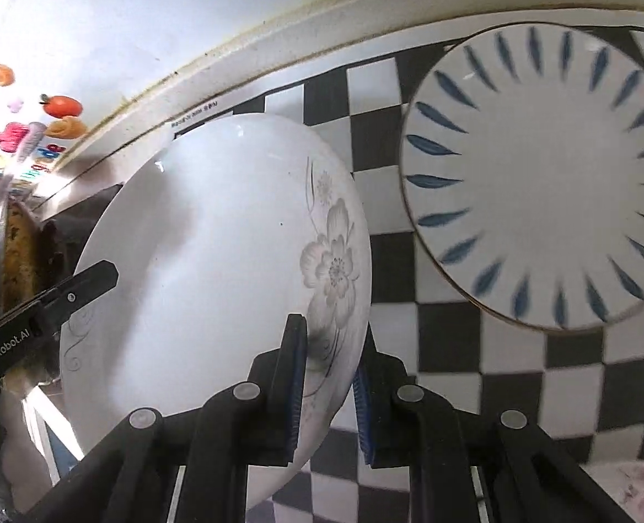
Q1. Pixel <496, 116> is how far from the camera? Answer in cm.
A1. about 17.3 centimeters

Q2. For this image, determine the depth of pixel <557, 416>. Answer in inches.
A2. about 5.7 inches

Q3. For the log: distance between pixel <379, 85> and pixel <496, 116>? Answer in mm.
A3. about 85 millimeters

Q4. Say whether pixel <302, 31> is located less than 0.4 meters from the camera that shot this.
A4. yes

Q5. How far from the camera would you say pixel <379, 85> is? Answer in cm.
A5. about 21.3 centimeters

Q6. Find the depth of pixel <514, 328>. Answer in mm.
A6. about 165 millimeters

